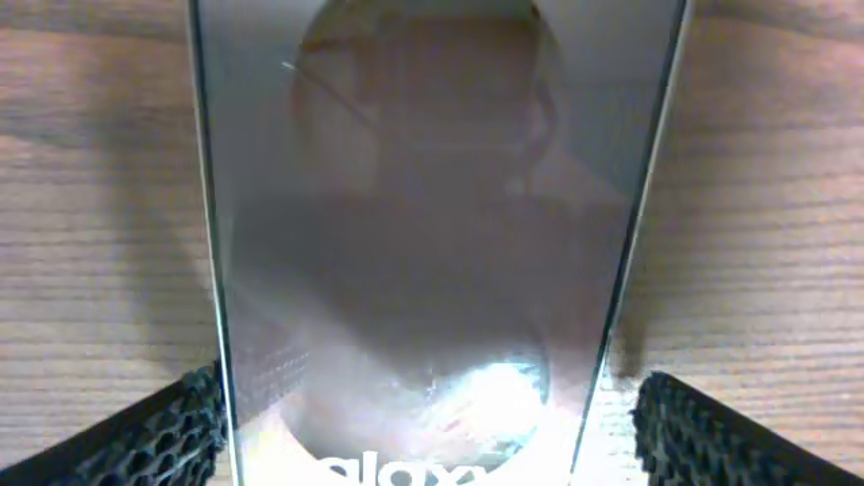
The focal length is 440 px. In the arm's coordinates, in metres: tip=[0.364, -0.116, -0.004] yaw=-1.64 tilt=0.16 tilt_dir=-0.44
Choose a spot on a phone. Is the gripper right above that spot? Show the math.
Phone: pixel (429, 130)
Where the gripper would land: (430, 397)
Offset right in the image ≈ 0.000 m
Offset up in the image ≈ 0.057 m
Image right, in the arm's axes = (cos(yaw), sin(yaw)) = (cos(-1.64), sin(-1.64)) = (-0.069, -0.998)
Image up, in the arm's axes = (-sin(yaw), cos(yaw)) = (0.998, -0.069)
Move = offset right × image right + offset up × image up = 0.000 × (-0.069, -0.998) + 0.057 × (0.998, -0.069) = (0.057, -0.004) m
New position = tip + move = (0.364, -0.116) + (0.057, -0.004) = (0.421, -0.120) m
Length of the move = √(0.057² + (-0.004)²) = 0.057 m
Lined up (within 0.02 m)? 0.057 ≥ 0.02, so no
